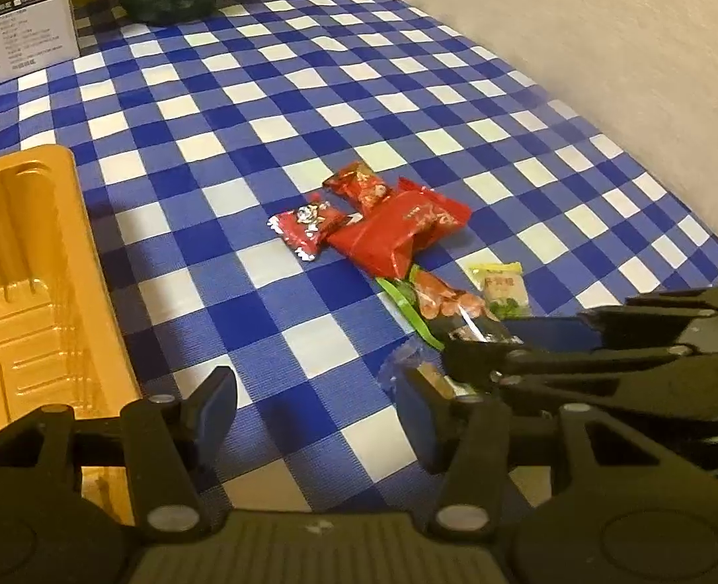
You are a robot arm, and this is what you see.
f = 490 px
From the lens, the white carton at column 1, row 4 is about 0.278 m away.
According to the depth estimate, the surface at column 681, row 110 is 0.344 m from the camera.
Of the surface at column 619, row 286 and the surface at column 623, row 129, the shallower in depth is the surface at column 619, row 286.
